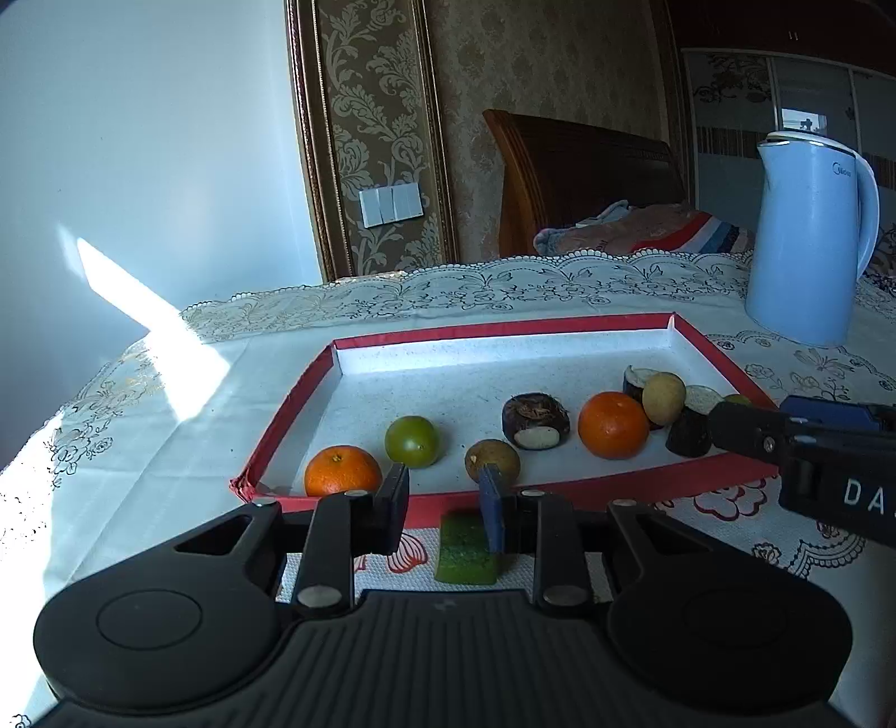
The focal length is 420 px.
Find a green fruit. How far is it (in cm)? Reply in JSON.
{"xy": [412, 438], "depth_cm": 23.9}
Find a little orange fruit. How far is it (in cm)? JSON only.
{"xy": [614, 428], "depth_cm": 22.4}
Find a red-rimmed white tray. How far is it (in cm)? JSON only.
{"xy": [452, 375], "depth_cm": 35.1}
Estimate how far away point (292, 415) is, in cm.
28.0
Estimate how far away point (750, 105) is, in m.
2.16
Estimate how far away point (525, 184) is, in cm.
116.4
